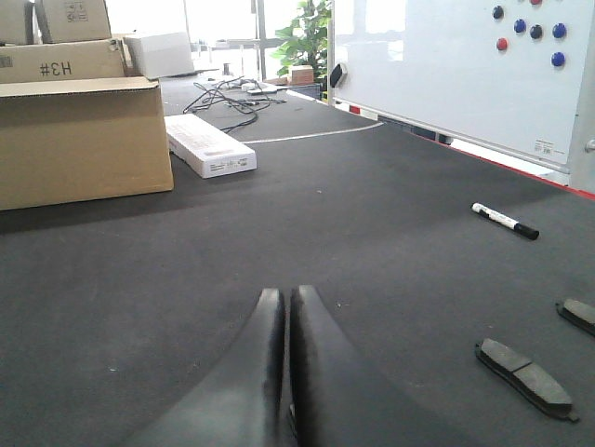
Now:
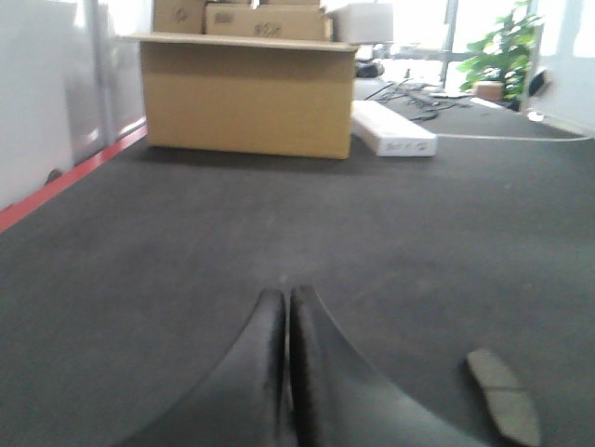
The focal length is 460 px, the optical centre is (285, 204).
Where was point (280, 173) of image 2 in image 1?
[101, 224]
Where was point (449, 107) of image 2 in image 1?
[267, 106]
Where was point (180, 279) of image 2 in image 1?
out of view
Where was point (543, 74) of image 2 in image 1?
[339, 66]
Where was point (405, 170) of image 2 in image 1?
[231, 192]
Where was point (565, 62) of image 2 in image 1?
[355, 55]
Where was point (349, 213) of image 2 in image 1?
[178, 261]
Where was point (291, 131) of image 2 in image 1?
[106, 173]
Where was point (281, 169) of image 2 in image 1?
[102, 219]
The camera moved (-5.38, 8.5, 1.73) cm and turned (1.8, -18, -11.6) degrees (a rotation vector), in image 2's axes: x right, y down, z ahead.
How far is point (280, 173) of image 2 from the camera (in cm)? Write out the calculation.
In image 1: (101, 224)
Lens distortion: small
Without the rotation = (101, 224) rotated by (-1.8, 18, 11.6) degrees = (252, 216)
Disparity in y = 216 - 173 = 43 px
Pixels from centre = 216 - 204 = 12 px
Depth = (focal length · move down - pixels from centre · move ahead) / disparity = (460 · 8.5 - 12 · 1.73) / 43 = (3910 - 20.76) / 43 = 3889.24 / 43 = 90.4 cm
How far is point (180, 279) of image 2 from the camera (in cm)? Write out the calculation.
In image 1: out of view, so can't triangulate
Estimated depth ≈ 51.3 cm
